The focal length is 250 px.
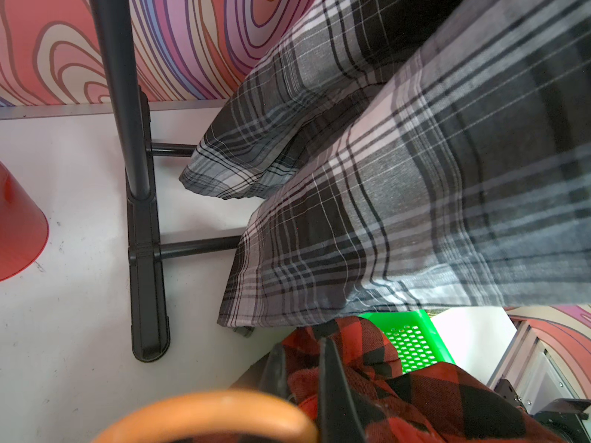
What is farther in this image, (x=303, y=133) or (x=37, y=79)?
(x=37, y=79)

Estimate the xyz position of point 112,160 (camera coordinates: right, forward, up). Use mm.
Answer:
(-277, 369, 86)

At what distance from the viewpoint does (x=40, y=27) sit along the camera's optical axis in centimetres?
30.6

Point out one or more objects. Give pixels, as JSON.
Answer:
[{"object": "orange hanger", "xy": [199, 405]}]

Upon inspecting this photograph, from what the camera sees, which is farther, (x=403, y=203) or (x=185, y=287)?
(x=185, y=287)

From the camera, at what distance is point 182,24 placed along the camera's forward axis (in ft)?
1.269

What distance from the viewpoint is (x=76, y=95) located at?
1.274 feet

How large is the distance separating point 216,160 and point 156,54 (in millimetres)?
264

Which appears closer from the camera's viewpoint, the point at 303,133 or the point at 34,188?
the point at 303,133

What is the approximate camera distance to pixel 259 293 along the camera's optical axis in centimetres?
24.1

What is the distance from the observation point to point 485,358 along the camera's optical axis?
1.798 feet

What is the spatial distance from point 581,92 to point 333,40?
13.5 centimetres

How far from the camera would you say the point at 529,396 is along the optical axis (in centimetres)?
55.6

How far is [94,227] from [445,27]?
404 mm

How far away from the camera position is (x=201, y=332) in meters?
0.331

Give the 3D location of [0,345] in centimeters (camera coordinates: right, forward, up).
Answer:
(-30.1, 24.7, -11.9)

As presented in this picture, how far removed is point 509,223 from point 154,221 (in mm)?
376

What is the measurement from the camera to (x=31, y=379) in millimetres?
248
